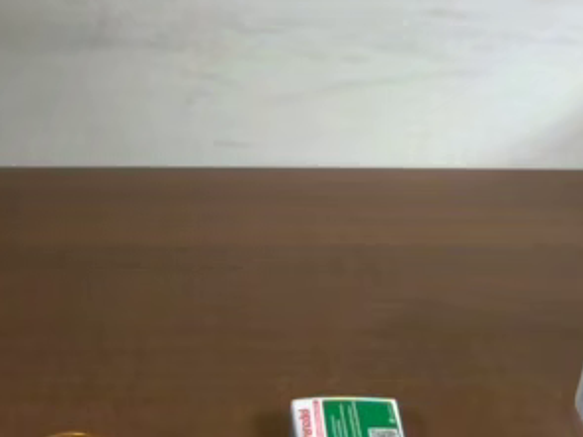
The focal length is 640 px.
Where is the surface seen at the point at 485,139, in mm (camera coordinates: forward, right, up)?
(628, 186, 76)

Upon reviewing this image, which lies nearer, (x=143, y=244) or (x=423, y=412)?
(x=423, y=412)

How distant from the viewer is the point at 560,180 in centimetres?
62.1

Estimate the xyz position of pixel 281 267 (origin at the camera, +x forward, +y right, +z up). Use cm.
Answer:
(47.2, -0.8, -3.7)

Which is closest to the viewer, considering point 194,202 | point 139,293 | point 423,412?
point 423,412

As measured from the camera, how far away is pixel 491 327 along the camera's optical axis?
411 millimetres

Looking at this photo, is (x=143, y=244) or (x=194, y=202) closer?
(x=143, y=244)

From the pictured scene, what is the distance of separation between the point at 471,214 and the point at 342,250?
13.0 cm

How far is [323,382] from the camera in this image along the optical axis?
14.22 inches

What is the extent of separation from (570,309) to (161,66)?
40.0 centimetres

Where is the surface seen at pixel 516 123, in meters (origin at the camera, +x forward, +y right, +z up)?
(0.621, 0.214, 0.090)

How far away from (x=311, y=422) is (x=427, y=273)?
0.20m

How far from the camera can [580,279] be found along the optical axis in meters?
0.46

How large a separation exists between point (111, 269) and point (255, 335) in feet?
0.43

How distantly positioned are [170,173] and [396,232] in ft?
0.76

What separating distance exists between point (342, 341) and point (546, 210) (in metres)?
0.27

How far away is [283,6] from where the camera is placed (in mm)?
571

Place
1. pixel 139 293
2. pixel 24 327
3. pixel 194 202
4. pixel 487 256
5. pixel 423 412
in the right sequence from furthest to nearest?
pixel 194 202
pixel 487 256
pixel 139 293
pixel 24 327
pixel 423 412

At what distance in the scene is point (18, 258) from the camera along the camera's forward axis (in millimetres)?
478

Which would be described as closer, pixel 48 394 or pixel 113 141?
pixel 48 394

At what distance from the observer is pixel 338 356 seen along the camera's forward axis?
0.38 metres

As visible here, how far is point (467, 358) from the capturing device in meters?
0.38

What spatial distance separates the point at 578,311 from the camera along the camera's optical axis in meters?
0.43
